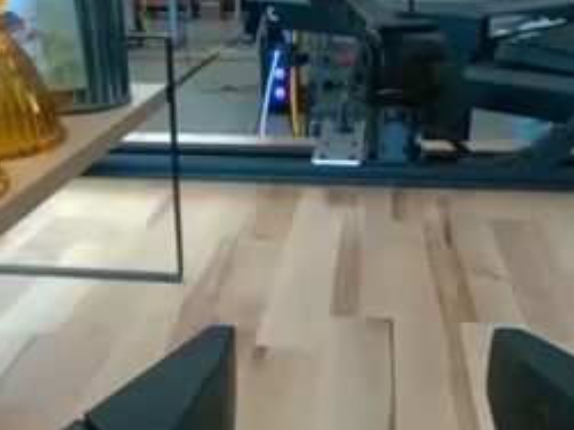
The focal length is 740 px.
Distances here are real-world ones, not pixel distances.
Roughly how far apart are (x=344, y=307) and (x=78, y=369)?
0.167 metres

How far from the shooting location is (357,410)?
0.375 meters

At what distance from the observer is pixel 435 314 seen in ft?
1.531

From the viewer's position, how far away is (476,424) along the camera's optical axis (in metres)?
0.364

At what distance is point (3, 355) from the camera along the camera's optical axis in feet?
1.392

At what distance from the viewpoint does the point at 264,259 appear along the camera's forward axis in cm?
54.1

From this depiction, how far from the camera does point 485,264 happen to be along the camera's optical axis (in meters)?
0.539

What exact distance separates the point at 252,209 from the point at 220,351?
536 mm

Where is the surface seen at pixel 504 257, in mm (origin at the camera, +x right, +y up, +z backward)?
(162, -32, -548)

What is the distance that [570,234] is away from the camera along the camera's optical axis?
0.595m

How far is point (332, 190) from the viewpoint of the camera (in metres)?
0.668

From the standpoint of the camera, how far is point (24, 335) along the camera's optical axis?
44.6cm

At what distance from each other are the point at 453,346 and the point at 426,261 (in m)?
0.115

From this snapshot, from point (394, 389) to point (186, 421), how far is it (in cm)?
33.0

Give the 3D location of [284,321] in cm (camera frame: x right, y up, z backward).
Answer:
(-0.1, -6.7, -46.3)

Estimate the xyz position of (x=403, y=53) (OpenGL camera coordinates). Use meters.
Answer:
(0.110, 0.151, -0.697)
